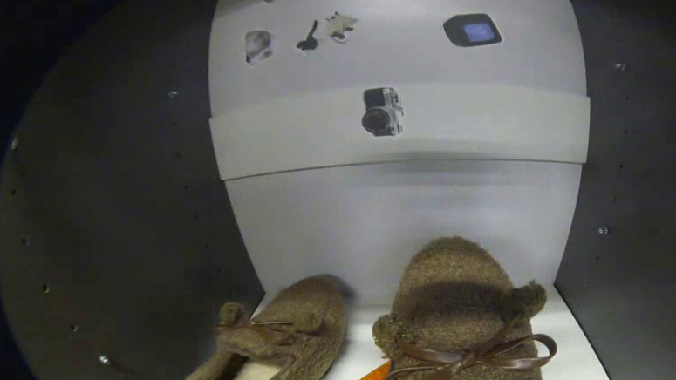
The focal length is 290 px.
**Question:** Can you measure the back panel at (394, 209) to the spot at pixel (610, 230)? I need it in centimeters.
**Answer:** 18.6 cm.

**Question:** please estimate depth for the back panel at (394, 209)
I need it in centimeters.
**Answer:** 24.4 cm.

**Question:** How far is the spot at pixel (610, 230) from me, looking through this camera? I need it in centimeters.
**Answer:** 14.5 cm.

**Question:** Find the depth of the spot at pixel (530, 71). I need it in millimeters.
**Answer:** 178 mm.

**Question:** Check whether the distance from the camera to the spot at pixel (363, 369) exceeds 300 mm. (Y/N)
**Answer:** N.

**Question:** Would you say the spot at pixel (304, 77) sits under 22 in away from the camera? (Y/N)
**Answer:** Y.

